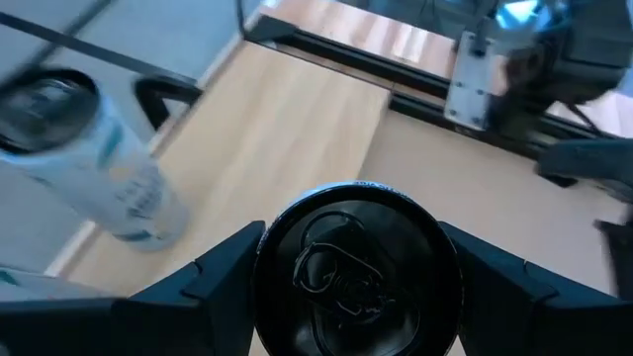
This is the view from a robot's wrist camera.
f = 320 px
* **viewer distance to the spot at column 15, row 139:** 0.140 m.
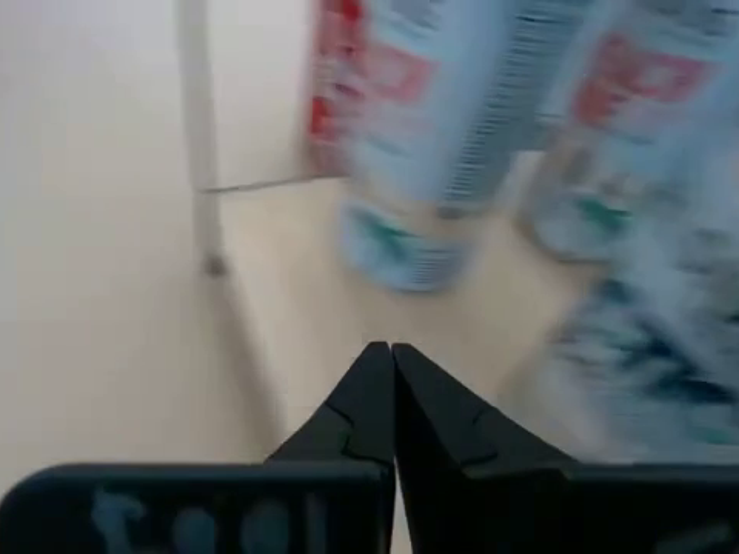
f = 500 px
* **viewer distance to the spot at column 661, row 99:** 0.162 m.
